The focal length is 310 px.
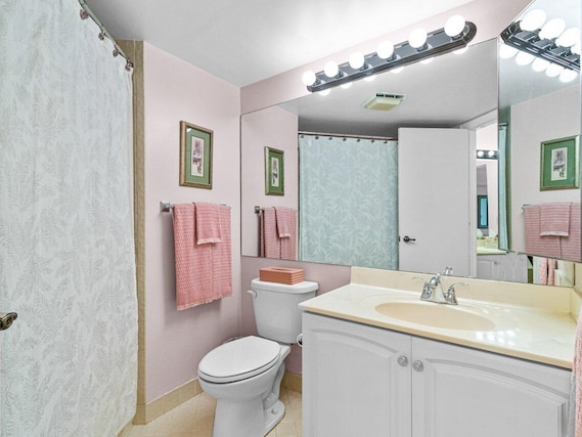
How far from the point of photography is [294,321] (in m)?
1.86

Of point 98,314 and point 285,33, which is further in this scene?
point 285,33

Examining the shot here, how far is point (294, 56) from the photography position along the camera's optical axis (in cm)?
195

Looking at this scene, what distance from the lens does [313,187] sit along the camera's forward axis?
206cm

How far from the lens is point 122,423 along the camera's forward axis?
1447 millimetres

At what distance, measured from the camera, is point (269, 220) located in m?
2.23

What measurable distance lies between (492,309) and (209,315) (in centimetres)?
165

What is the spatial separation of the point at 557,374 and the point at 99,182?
1.74 m

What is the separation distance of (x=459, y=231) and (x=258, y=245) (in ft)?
4.31

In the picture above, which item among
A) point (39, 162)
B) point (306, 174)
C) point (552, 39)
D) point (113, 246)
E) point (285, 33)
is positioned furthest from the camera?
point (306, 174)

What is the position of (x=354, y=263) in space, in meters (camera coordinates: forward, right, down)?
(1.87, 0.38, 0.27)

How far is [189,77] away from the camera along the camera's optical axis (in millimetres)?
1981

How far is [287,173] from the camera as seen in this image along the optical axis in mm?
2149

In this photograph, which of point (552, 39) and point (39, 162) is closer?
point (39, 162)

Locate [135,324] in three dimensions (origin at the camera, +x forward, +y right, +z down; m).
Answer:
(1.58, -0.81, 0.56)

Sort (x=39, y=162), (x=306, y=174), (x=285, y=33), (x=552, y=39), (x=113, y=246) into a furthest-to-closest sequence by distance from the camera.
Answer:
(x=306, y=174)
(x=285, y=33)
(x=113, y=246)
(x=552, y=39)
(x=39, y=162)

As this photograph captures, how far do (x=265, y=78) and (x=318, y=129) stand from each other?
0.59 metres

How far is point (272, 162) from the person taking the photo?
2210mm

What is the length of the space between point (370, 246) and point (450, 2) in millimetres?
1284

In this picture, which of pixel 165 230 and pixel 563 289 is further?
pixel 165 230

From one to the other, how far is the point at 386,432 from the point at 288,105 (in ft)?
6.20

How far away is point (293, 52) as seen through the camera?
74.8 inches

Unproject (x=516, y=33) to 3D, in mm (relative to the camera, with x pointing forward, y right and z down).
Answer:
(1303, 935, -771)
